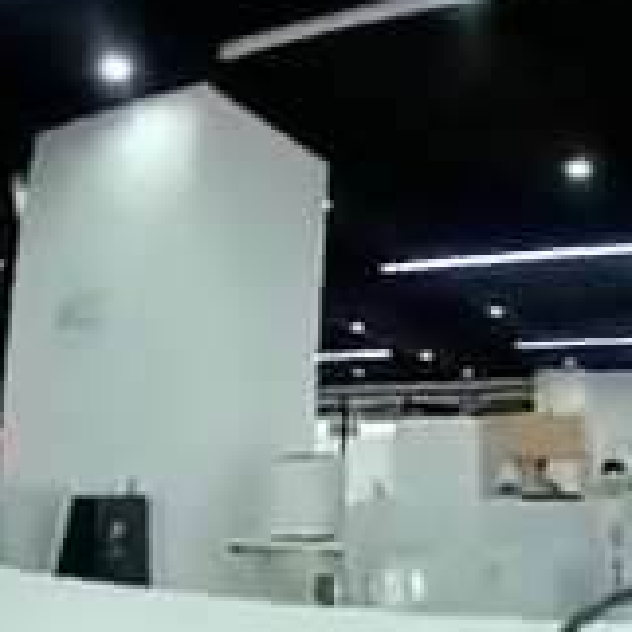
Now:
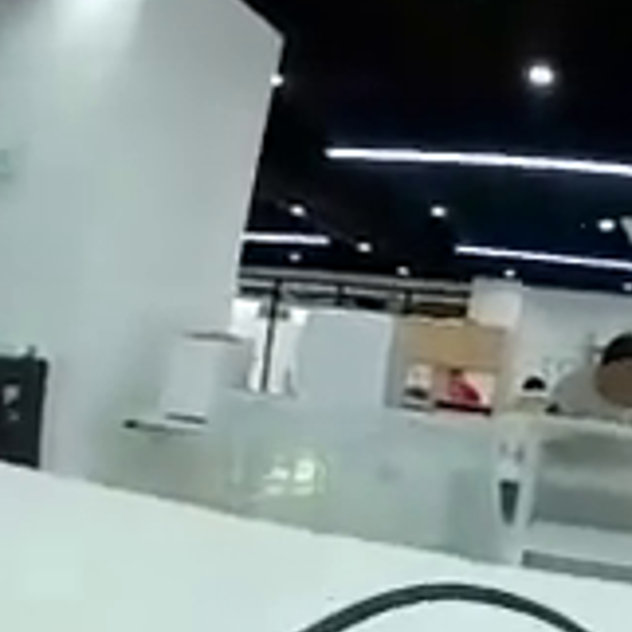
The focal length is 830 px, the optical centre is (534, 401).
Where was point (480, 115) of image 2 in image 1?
[523, 215]
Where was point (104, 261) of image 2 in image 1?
[190, 397]
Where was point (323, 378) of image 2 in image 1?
[418, 486]
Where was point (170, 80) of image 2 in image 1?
[229, 219]
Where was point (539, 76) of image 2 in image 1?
[575, 170]
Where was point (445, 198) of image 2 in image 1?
[501, 298]
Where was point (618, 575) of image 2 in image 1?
out of view
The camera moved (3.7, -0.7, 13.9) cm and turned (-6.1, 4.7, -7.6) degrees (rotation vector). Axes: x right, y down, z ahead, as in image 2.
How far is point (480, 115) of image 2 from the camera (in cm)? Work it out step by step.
In image 1: (523, 215)
Lens distortion: too large to triangulate
Depth ≈ 475.0 cm
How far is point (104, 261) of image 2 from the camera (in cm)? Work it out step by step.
In image 1: (190, 397)
Lens distortion: too large to triangulate
Depth ≈ 252.7 cm
